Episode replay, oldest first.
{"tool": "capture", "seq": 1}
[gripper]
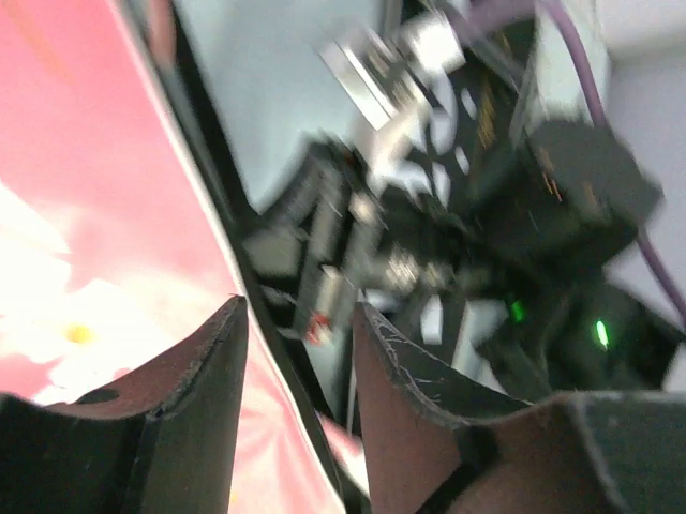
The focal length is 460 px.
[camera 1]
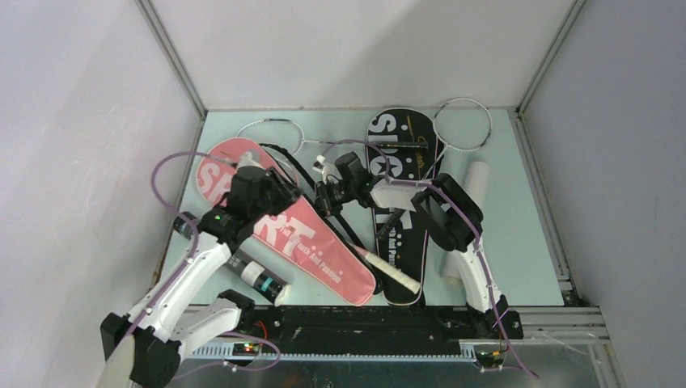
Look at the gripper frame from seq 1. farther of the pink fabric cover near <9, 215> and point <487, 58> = Point <487, 58>
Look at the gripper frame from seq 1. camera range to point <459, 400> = 74 millimetres
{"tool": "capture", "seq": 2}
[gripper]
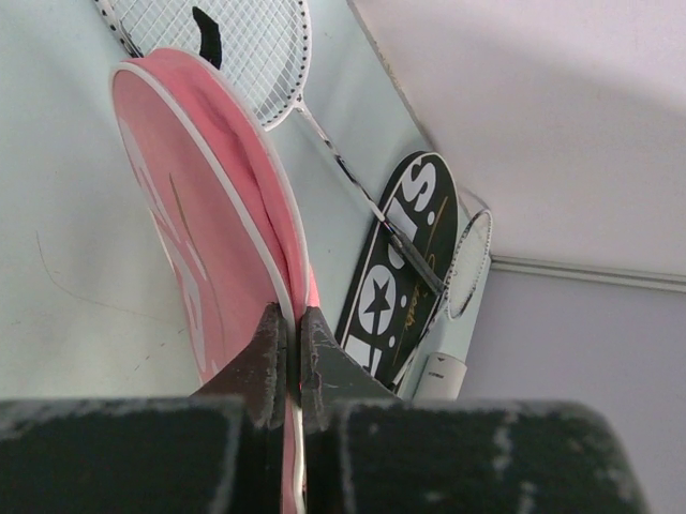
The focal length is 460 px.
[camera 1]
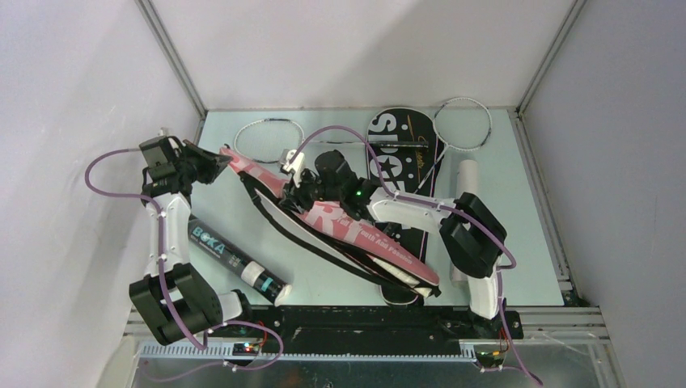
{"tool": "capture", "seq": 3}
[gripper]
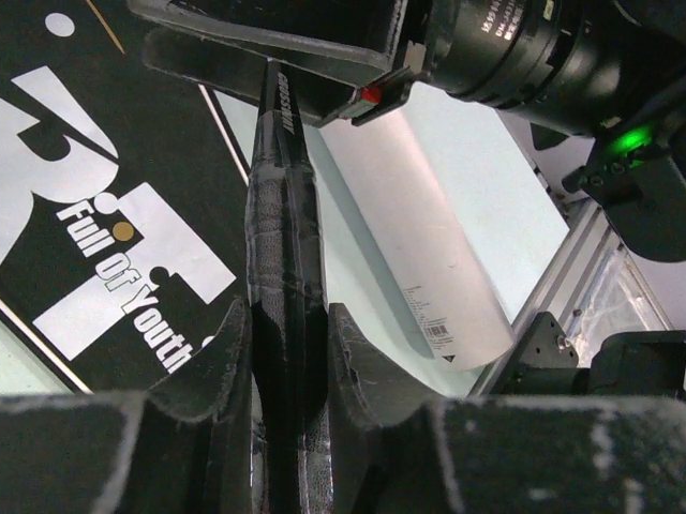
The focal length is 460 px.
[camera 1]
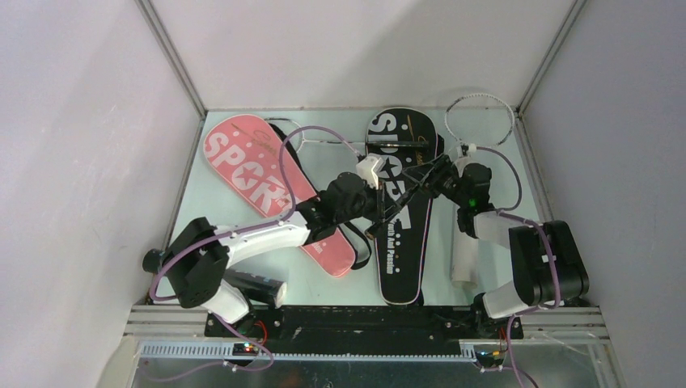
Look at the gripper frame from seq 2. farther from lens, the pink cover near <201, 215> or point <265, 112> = Point <265, 112>
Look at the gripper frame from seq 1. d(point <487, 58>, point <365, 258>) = 371 millimetres
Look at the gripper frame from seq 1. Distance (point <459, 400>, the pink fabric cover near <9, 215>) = 249 millimetres
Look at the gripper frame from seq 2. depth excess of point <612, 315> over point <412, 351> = 249 millimetres
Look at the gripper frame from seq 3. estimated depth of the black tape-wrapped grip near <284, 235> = 131 millimetres
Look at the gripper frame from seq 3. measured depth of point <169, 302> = 267 millimetres
